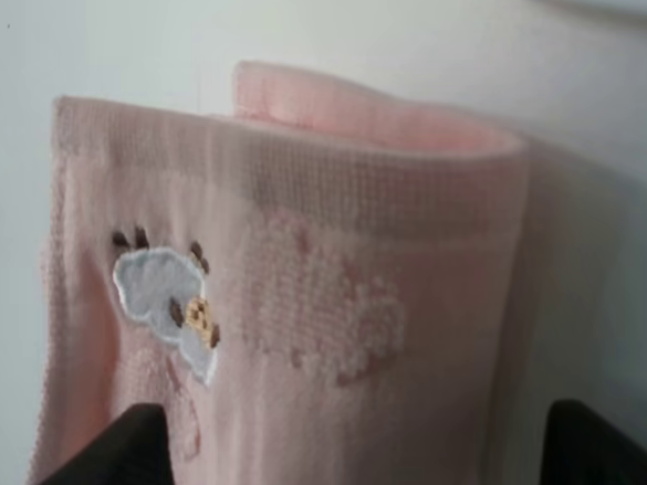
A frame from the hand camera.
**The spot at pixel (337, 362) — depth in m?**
Around 0.108 m.

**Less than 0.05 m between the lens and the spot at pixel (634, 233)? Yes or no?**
No.

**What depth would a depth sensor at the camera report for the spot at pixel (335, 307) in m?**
Around 0.107 m.

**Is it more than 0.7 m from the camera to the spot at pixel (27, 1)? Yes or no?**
No.

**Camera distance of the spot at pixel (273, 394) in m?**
Around 0.120 m.

